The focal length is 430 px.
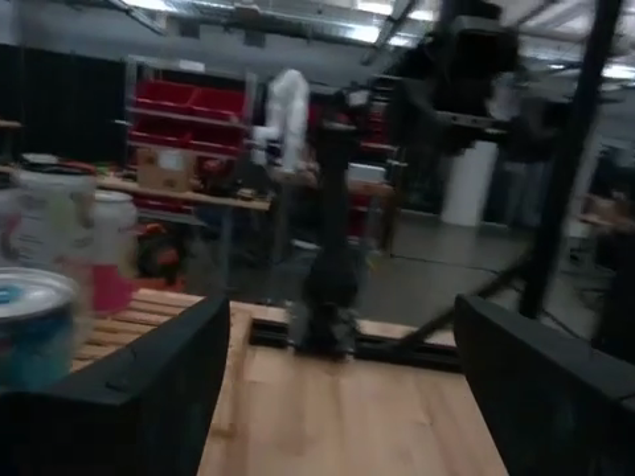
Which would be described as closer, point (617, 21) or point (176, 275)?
point (617, 21)

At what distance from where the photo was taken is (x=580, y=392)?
0.07 metres

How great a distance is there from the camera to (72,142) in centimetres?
403.9

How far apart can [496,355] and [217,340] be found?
58 mm

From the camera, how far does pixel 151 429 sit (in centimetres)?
6.3

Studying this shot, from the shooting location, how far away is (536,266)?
73.6 centimetres

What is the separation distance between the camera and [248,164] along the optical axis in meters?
3.11

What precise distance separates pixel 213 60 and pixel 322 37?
1.30m

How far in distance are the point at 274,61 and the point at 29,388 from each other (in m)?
5.40

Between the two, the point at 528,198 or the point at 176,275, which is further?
the point at 528,198

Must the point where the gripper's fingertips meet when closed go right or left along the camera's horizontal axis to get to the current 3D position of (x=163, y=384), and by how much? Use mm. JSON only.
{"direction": "left", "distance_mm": 32}

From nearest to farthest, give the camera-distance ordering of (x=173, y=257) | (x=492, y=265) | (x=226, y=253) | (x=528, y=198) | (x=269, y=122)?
(x=173, y=257), (x=269, y=122), (x=226, y=253), (x=492, y=265), (x=528, y=198)

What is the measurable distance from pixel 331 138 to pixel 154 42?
191.01 inches

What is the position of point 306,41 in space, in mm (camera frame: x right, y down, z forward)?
(-136, -2327, 5077)

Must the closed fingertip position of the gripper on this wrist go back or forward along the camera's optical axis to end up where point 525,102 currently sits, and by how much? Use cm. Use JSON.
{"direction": "forward", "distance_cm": 27.1}

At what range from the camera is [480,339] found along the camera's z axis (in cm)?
9.3

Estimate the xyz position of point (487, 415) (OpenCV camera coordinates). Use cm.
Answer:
(3.6, 3.8, 9.2)

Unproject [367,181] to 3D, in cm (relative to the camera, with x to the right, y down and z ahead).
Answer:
(31.5, -35.9, 275.3)

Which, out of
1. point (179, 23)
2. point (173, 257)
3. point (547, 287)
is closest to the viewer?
point (547, 287)

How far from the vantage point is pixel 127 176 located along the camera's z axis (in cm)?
336.2

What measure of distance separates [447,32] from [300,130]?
2455 mm

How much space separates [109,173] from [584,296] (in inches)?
188.53

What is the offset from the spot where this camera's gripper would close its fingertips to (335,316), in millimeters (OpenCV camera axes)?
(25, 125, 679)

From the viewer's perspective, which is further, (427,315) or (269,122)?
(427,315)

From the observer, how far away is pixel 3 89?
3806 millimetres

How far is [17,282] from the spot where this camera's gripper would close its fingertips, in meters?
0.14

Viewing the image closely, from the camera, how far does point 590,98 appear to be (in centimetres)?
67.2
